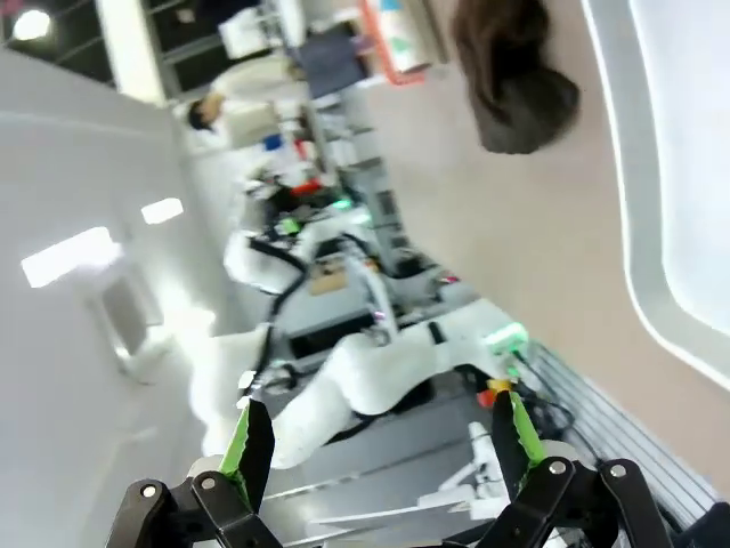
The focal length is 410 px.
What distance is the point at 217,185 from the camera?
4.859 metres

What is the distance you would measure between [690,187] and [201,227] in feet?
17.532

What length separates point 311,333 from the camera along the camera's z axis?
5486mm

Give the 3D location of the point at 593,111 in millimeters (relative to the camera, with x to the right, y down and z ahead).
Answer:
(161, -121, 245)

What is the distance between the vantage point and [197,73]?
4562mm

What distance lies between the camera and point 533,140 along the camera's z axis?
11.36 inches

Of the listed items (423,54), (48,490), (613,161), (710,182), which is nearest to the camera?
(710,182)

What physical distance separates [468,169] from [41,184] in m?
2.820

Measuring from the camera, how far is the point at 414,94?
577 mm

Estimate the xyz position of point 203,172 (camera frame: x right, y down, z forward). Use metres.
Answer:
(-1.995, -1.366, 4.773)

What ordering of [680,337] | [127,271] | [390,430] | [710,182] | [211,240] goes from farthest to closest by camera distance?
[211,240] > [390,430] > [127,271] > [680,337] > [710,182]

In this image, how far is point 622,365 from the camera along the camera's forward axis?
12.29 inches

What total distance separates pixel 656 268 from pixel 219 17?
4253mm

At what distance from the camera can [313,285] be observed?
3393mm

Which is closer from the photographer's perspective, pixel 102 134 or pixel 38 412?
pixel 38 412

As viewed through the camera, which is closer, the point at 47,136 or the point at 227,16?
the point at 47,136

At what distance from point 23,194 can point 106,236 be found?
0.950 m

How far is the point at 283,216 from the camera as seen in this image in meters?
0.743

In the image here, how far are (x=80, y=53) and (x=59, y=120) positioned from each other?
238.0 centimetres

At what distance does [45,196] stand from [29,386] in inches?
50.58

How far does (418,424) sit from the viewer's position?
3915 millimetres

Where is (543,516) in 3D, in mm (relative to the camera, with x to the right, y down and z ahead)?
(38, 50, 74)

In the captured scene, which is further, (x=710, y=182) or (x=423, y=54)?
(x=423, y=54)
